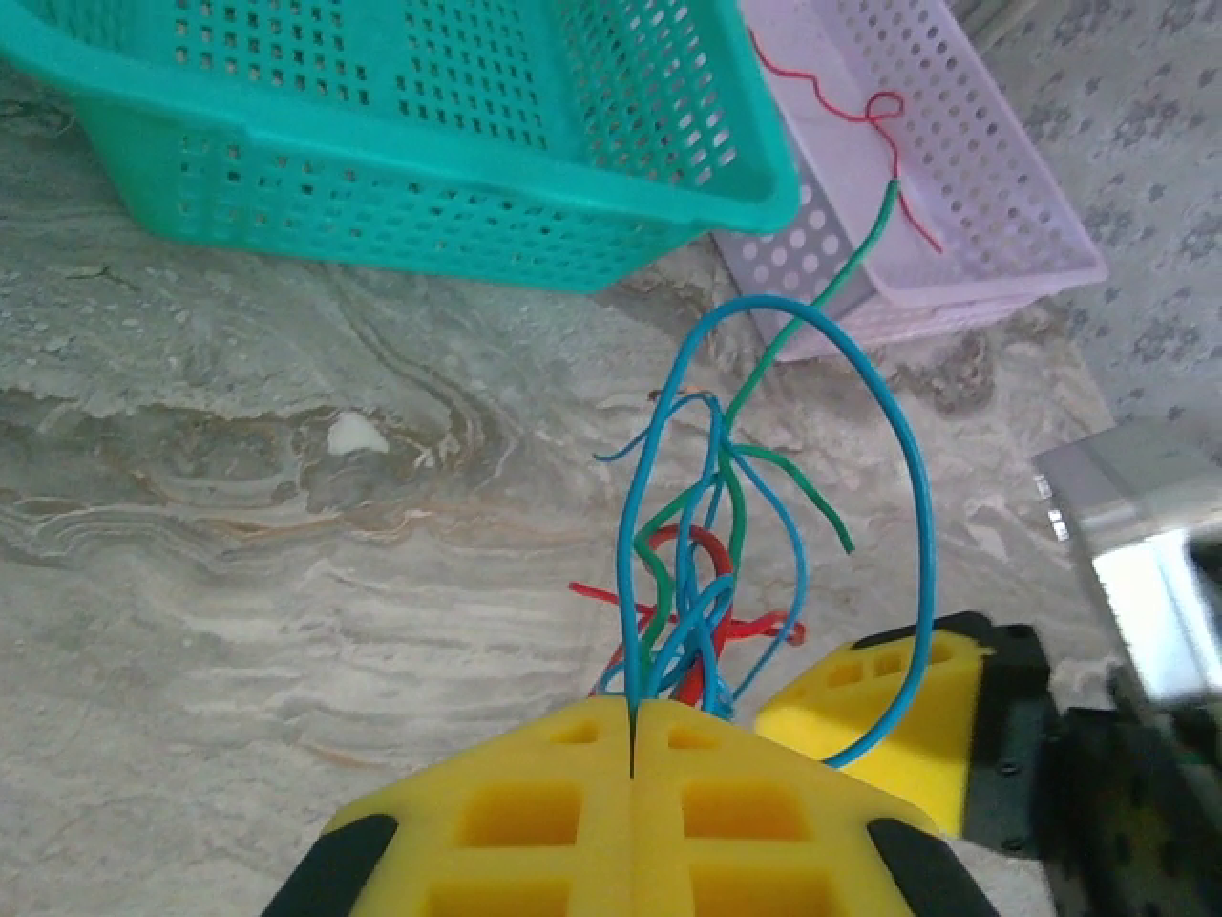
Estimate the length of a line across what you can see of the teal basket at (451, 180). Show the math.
Actual size ≈ 23.8 cm
Edge pixels: (94, 145), (785, 145)
Size in the image = 785 - 94 = 691 px
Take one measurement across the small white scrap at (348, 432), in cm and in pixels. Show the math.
Actual size ≈ 1.8 cm
Edge pixels: (328, 434), (377, 430)
Size in the image = sqrt((377 - 328)^2 + (434 - 430)^2) = 49 px
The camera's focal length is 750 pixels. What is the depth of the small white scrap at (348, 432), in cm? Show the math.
Depth = focal length * actual size / size in the image = 750 * 1.8 / 49 = 27.6 cm
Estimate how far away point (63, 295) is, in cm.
24.7
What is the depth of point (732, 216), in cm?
26.7
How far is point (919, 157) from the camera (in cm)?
56.0
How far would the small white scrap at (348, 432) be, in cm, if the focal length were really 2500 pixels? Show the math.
Depth = focal length * actual size / size in the image = 2500 * 1.8 / 49 = 91.8 cm
